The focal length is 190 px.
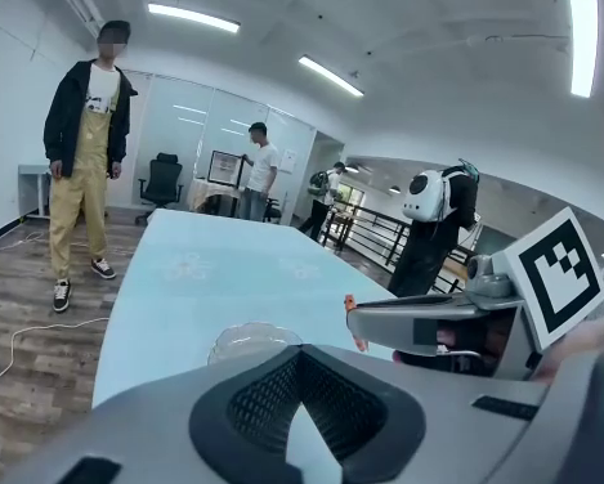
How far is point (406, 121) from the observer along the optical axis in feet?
10.279

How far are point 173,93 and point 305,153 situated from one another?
2.648 meters

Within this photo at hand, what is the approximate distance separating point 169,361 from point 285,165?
391.2 centimetres

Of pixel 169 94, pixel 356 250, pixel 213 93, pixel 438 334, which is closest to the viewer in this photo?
pixel 438 334

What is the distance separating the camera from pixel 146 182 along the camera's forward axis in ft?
7.966

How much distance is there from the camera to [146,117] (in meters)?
2.134

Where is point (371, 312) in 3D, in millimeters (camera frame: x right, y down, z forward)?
(56, 55, 145)

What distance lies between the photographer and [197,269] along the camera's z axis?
0.456 m

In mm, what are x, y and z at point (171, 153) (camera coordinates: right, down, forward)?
(-1998, -1403, 2546)

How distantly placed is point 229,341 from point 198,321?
0.276ft

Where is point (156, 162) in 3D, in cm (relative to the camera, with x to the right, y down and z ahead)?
(-199.5, -113.0, 221.5)

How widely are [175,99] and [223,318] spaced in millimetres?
3519

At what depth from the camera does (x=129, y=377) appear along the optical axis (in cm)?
16.1

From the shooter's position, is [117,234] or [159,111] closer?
[117,234]

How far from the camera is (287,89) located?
3.158m

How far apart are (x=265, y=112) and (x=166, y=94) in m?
1.679

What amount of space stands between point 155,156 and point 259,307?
3.284 m

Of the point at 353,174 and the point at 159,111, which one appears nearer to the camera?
the point at 159,111

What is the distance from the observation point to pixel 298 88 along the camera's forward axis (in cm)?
323.1

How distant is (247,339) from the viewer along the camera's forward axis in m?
0.285

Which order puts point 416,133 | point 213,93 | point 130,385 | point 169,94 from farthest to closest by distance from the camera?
1. point 416,133
2. point 213,93
3. point 169,94
4. point 130,385

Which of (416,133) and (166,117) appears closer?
(166,117)

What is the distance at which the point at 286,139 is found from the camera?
3560 mm
